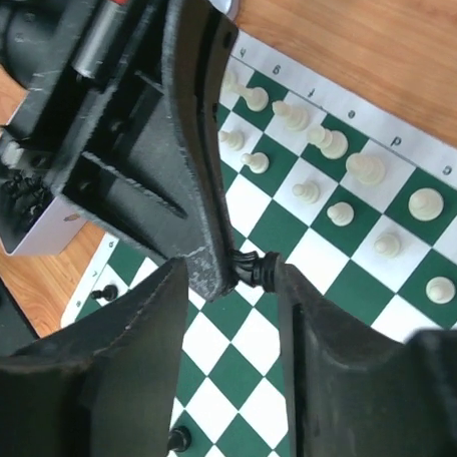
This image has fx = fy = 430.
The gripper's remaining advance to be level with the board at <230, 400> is 22 millimeters.
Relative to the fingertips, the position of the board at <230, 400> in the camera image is lower.
